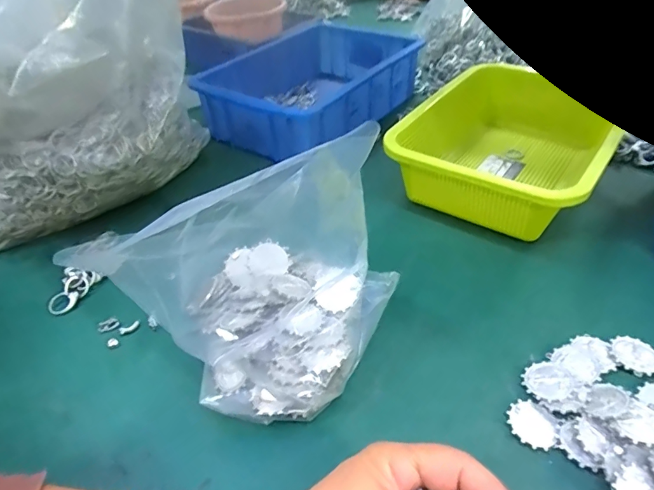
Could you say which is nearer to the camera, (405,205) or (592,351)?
(592,351)

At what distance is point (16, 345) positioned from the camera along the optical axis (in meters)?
0.365

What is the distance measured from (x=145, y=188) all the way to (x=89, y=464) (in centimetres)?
29.0

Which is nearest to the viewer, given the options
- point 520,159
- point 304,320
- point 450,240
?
point 304,320

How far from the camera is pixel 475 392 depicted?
12.40 inches

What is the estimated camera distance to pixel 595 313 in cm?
35.6

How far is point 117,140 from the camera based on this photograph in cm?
42.1

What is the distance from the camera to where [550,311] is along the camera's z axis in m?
0.365

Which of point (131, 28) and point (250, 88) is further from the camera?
point (250, 88)

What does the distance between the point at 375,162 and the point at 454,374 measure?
0.298 metres

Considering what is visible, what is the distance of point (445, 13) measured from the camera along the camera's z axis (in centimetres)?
78.0

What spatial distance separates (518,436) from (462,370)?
58 millimetres

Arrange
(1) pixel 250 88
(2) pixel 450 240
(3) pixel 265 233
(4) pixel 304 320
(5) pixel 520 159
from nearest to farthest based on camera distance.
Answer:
(4) pixel 304 320, (3) pixel 265 233, (2) pixel 450 240, (5) pixel 520 159, (1) pixel 250 88

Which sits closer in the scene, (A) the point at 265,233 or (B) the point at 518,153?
(A) the point at 265,233

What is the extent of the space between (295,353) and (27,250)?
1.072ft

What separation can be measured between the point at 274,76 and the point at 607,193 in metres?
0.498

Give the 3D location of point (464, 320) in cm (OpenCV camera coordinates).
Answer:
(11.3, 6.3, 36.7)

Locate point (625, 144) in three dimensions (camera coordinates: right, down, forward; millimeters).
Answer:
(353, -119, 528)

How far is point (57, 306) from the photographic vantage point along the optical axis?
390 mm

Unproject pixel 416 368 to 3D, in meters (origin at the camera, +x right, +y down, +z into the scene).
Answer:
(0.067, 0.093, 0.333)

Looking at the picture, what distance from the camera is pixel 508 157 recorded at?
1.756 ft

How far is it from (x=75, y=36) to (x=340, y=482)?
1.280 ft

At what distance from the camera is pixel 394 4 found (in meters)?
1.031
